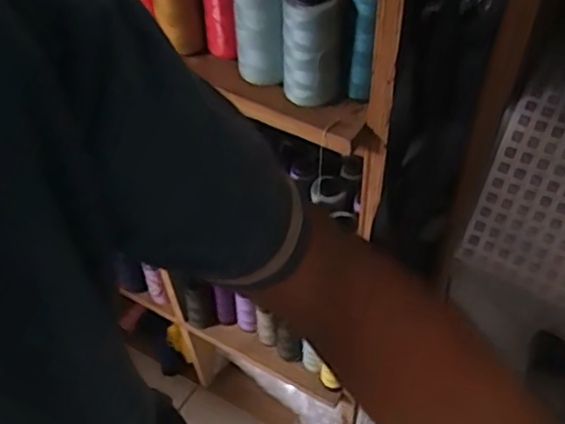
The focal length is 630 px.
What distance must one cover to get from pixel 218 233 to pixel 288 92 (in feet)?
1.108

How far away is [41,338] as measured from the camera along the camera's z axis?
9.34 inches

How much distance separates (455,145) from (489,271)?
0.395ft

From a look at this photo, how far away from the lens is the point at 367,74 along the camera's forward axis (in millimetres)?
567

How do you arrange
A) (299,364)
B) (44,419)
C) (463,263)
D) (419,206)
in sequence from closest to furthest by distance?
(44,419) < (463,263) < (419,206) < (299,364)

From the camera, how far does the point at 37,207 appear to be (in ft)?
0.699

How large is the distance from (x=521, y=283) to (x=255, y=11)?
12.54 inches

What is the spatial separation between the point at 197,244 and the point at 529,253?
0.313 metres

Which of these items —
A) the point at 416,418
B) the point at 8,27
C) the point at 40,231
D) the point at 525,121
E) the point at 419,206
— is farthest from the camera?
the point at 419,206

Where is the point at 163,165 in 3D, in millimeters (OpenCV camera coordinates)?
(-48, -19, 256)

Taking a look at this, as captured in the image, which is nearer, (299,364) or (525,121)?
(525,121)

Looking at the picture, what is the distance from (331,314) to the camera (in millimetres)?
312

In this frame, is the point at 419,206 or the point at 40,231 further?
the point at 419,206

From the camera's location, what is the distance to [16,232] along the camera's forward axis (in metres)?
0.211

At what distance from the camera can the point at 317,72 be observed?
0.555 m

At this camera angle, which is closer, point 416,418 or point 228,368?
point 416,418

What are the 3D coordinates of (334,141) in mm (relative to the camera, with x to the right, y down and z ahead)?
(48, -65, 577)

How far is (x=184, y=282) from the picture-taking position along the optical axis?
1.060 m

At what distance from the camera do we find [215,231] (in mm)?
275

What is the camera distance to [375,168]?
0.619m

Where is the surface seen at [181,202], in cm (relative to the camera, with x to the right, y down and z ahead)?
(-4.2, -0.4, 26.5)

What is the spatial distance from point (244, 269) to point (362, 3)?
321 mm

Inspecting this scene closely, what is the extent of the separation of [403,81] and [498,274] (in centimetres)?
18.0
